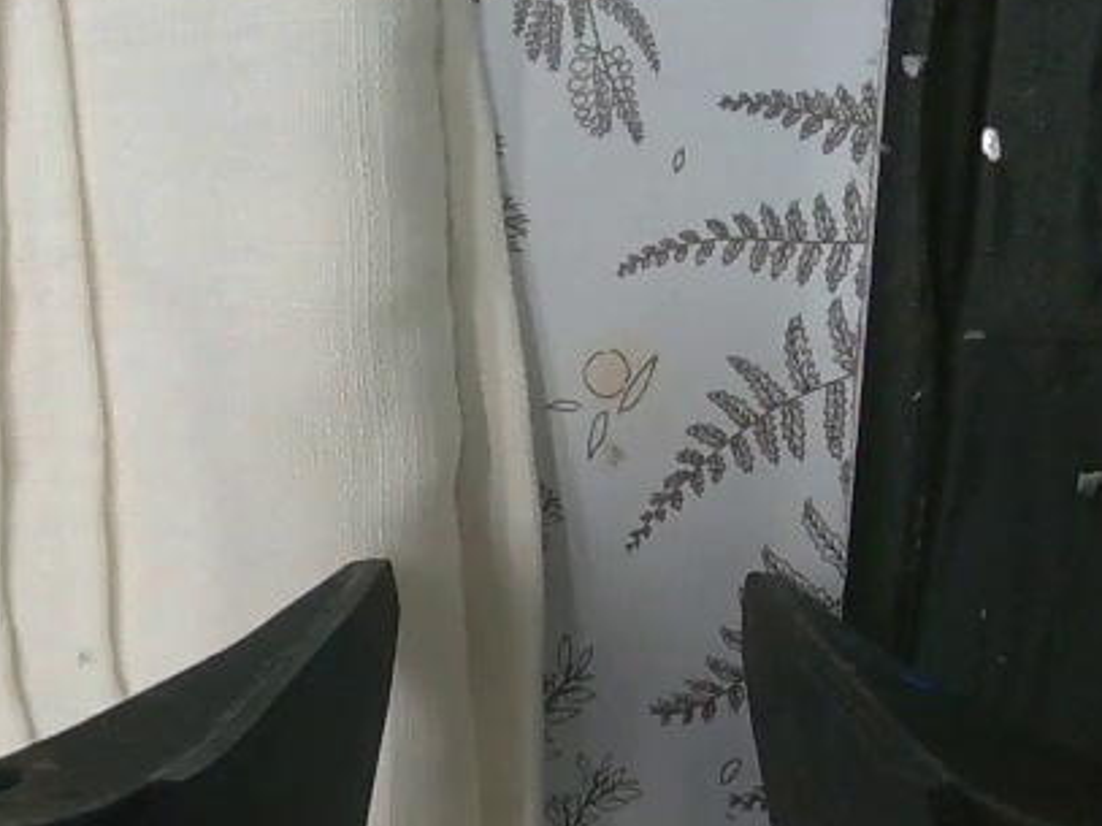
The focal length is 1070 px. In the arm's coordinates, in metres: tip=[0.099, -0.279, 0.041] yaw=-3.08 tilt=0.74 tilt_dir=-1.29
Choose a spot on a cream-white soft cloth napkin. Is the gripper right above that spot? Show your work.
Cream-white soft cloth napkin: pixel (123, 323)
Where the gripper would land: (592, 558)
Gap right in the picture ≈ -0.078 m
Gap up in the picture ≈ 0.037 m
Picture right, in the arm's axes = (cos(yaw), sin(yaw)) = (cos(-3.08), sin(-3.08)) = (-0.998, -0.062)
Picture up, in the arm's axes = (-sin(yaw), cos(yaw)) = (0.062, -0.998)
Move = gap right × picture right + gap up × picture up = -0.078 × (-0.998, -0.062) + 0.037 × (0.062, -0.998) = (0.080, -0.032) m
Goal = tip + move = (0.099, -0.279) + (0.080, -0.032) = (0.179, -0.311) m
Length of the move = √(0.080² + (-0.032)²) = 0.086 m
Lined up (within 0.02 m)? 0.086 ≥ 0.02, so no
